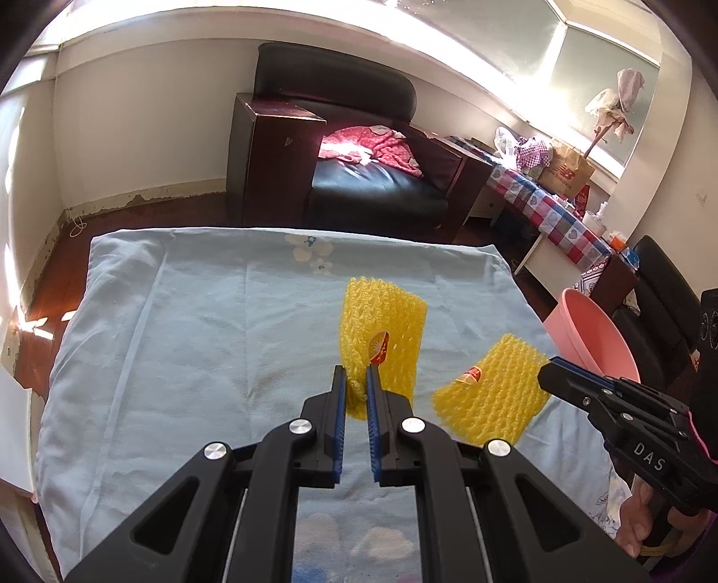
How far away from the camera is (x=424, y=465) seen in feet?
0.205

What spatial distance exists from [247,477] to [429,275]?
0.291 meters

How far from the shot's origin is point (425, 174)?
40.80 inches

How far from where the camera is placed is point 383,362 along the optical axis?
134mm

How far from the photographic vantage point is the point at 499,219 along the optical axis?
1908mm

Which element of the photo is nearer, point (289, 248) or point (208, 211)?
point (289, 248)

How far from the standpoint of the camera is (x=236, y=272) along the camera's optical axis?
237mm

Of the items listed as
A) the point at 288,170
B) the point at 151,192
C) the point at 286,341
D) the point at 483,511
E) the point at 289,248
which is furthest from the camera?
the point at 151,192

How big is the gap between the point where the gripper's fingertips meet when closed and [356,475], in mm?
75

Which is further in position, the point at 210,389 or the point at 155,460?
the point at 210,389

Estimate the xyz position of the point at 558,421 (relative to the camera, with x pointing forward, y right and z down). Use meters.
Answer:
(0.215, 0.214, 0.123)

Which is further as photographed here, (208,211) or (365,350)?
(208,211)

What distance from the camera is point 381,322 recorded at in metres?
0.137

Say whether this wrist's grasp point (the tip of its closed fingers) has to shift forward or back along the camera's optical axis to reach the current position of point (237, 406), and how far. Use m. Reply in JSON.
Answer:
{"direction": "forward", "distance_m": 0.029}

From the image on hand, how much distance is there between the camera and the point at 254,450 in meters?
0.072

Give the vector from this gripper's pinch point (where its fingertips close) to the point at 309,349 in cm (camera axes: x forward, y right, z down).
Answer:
(7.7, -3.5, -0.1)

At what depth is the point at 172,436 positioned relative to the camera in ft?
0.425

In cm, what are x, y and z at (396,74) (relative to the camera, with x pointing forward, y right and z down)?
(100.7, 19.6, -114.3)

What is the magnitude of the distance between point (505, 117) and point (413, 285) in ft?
7.141

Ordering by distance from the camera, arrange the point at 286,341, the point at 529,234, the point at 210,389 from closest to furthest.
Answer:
the point at 210,389
the point at 286,341
the point at 529,234

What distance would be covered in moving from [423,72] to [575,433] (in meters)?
1.684

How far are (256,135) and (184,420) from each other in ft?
2.036

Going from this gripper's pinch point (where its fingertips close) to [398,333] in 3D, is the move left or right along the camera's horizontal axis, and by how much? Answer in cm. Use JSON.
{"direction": "right", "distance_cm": 2.2}

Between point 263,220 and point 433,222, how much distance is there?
0.615 metres

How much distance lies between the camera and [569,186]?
1.260 meters

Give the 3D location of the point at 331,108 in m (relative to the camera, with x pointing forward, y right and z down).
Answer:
(0.952, -0.107, -0.833)

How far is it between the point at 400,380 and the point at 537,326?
26.6 centimetres
